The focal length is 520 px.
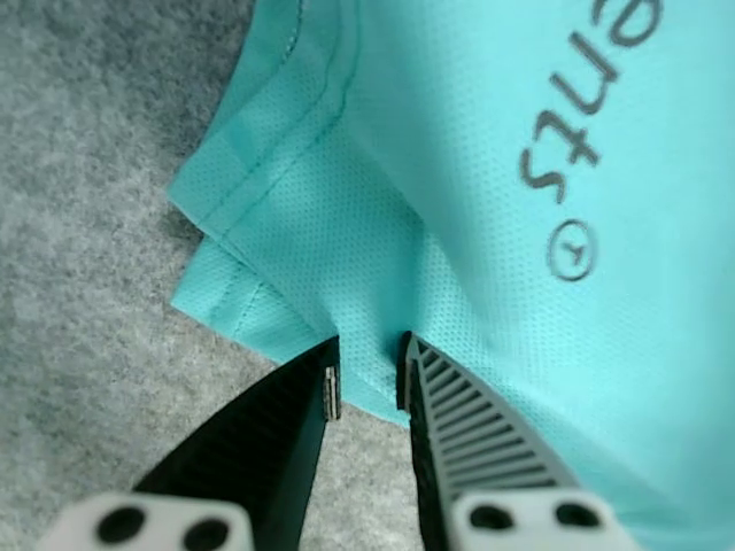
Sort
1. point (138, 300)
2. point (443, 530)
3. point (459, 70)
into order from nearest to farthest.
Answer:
point (443, 530)
point (459, 70)
point (138, 300)

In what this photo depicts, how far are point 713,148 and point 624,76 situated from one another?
0.100 feet

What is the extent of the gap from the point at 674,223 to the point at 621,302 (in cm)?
2.4

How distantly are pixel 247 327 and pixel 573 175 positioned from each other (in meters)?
0.090

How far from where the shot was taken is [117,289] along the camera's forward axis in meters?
0.143

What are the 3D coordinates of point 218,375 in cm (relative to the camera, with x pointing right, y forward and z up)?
(-4.2, 15.5, -3.1)

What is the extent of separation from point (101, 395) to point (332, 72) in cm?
11.7

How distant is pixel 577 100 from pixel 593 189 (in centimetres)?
2.2

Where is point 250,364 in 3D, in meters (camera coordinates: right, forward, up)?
(-0.032, 0.153, -0.028)

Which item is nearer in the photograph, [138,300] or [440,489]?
[440,489]

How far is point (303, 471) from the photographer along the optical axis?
10.4 cm

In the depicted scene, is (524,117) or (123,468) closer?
(524,117)

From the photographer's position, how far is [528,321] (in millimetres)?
134

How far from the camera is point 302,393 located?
0.361 feet

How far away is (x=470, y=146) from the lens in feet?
0.374

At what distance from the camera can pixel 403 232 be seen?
13.2cm

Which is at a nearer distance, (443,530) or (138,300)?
(443,530)

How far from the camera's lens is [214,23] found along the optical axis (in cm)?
11.5

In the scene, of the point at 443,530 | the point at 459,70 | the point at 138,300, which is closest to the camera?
the point at 443,530

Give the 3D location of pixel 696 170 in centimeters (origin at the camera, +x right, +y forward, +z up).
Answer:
(8.2, 12.7, 2.4)

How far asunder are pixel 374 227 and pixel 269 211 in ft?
0.087

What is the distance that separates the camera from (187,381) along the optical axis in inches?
6.15

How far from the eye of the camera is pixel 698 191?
0.130 m
